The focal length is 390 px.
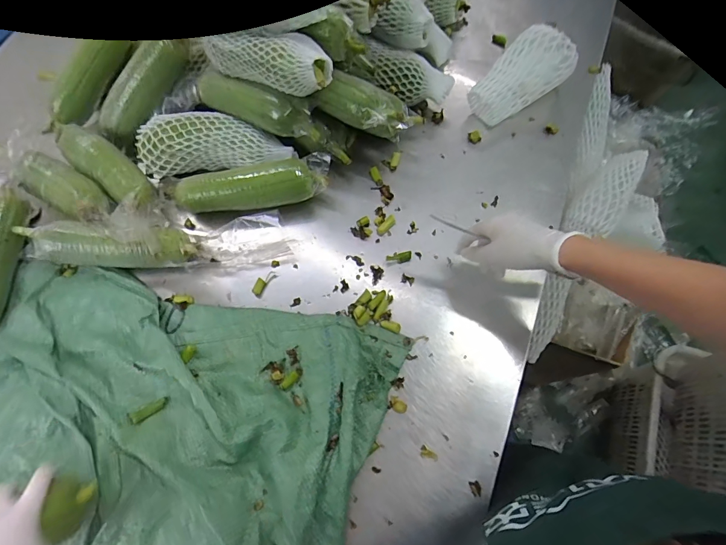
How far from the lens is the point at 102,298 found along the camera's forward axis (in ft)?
1.822

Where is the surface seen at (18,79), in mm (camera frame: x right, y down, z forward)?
(-619, -347, 706)

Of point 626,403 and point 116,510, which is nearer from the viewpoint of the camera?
point 116,510

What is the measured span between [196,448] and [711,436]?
2.432ft

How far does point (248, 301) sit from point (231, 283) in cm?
4.1

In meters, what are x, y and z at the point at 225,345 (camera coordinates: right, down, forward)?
(-0.190, 0.101, 0.541)

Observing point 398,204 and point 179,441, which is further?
point 398,204

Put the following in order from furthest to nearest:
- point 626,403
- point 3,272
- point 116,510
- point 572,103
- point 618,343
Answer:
point 626,403 → point 618,343 → point 572,103 → point 3,272 → point 116,510

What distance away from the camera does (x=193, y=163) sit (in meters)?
0.596

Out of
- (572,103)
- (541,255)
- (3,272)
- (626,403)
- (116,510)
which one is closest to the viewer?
(541,255)

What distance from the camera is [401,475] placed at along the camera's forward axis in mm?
482

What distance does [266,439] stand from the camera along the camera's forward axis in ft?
1.542

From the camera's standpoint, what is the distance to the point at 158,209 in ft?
1.940

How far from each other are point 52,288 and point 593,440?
131.1 cm

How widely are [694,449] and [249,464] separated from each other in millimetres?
700

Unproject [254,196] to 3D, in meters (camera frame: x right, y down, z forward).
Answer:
(-0.157, -0.110, 0.568)

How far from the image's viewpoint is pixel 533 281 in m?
0.529

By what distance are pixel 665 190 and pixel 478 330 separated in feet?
1.694

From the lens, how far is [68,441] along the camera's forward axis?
508 mm

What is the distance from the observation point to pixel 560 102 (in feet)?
2.086

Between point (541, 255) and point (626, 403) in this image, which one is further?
point (626, 403)

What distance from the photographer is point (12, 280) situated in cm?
56.9

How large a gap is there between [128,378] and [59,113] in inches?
17.19
